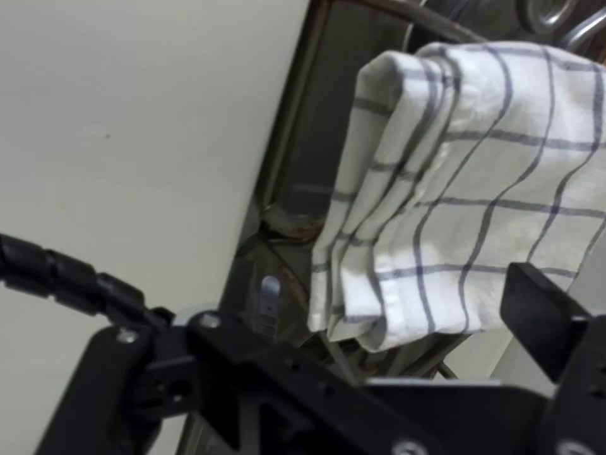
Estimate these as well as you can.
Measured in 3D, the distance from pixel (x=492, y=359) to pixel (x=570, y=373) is 364 millimetres.
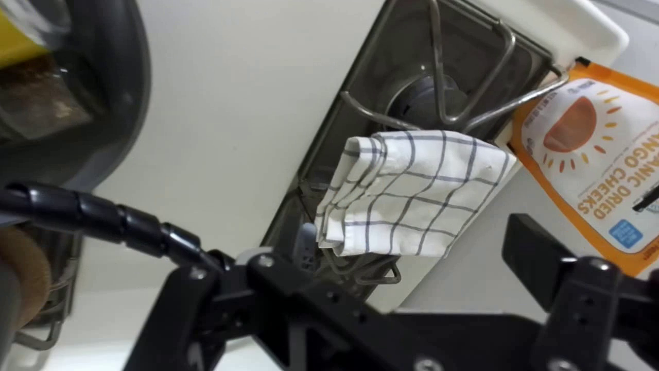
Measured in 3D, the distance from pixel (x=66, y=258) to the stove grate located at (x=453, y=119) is 379 millimetres.
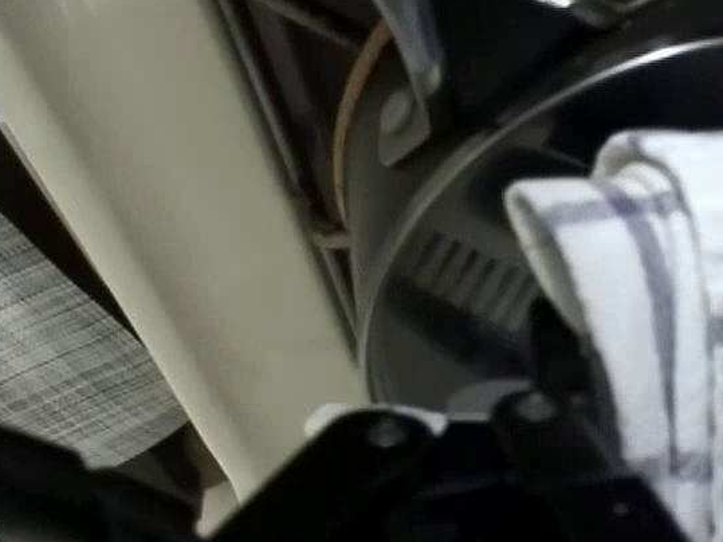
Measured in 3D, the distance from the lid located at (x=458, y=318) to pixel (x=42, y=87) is 180 millimetres.
